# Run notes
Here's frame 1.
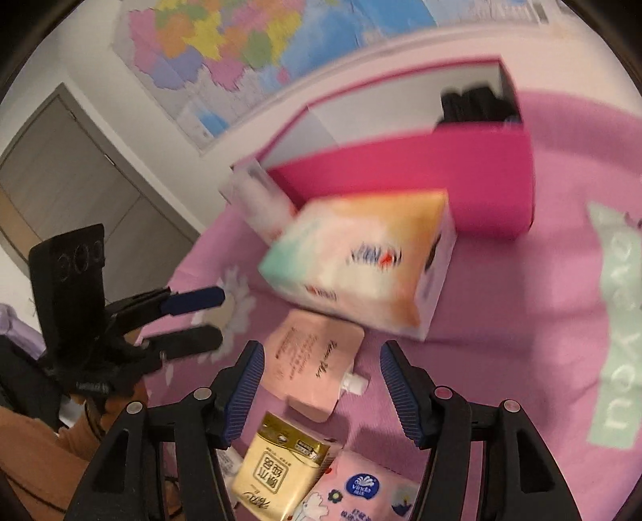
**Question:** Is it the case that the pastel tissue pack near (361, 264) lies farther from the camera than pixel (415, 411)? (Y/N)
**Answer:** Y

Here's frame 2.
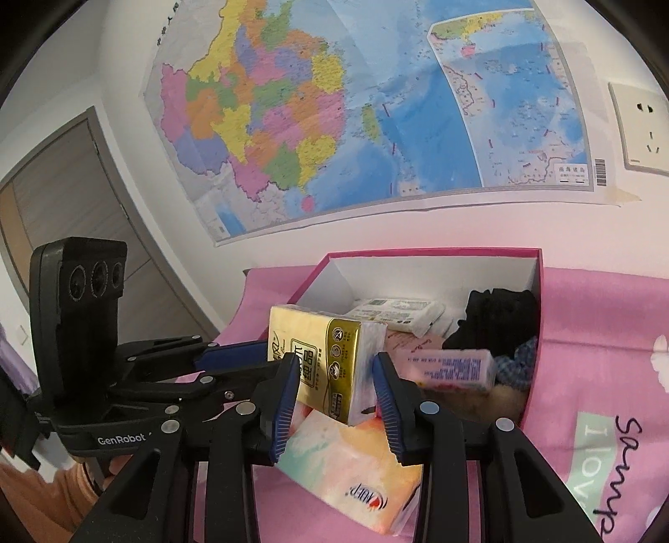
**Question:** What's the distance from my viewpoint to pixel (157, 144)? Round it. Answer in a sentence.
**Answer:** The range from the camera to pixel (157, 144) is 0.59 m.

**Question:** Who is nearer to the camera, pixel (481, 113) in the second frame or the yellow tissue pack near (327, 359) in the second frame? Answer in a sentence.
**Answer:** Of the yellow tissue pack near (327, 359) in the second frame and pixel (481, 113) in the second frame, the one nearer the lens is the yellow tissue pack near (327, 359) in the second frame.

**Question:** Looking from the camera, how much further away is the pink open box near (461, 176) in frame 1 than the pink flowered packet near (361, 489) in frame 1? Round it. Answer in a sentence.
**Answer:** The depth gap between the pink flowered packet near (361, 489) in frame 1 and the farther pink open box near (461, 176) in frame 1 is 0.04 m.

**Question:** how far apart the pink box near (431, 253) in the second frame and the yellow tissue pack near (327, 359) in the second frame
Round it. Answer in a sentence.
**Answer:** The pink box near (431, 253) in the second frame and the yellow tissue pack near (327, 359) in the second frame sit about 0.20 m from each other.

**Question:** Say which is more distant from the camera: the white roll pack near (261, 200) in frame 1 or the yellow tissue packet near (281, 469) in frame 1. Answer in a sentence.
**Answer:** From the camera's viewpoint, the farther of the white roll pack near (261, 200) in frame 1 and the yellow tissue packet near (281, 469) in frame 1 is the white roll pack.

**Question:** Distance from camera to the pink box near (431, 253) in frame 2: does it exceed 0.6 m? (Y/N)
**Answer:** N

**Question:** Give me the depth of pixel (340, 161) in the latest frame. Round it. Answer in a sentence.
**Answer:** The distance from the camera to pixel (340, 161) in the latest frame comes out to 0.32 m.

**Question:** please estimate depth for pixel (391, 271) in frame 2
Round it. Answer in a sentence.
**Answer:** The z-distance from the camera to pixel (391, 271) in frame 2 is 0.33 m.

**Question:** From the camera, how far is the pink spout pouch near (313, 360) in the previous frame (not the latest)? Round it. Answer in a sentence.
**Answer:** From where the picture was taken, the pink spout pouch near (313, 360) in the previous frame (not the latest) is about 0.17 m away.

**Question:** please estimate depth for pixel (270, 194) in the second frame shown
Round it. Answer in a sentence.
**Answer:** In camera coordinates, pixel (270, 194) in the second frame shown has a depth of 0.45 m.

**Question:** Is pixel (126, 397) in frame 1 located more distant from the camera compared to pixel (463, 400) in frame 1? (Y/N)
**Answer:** Y

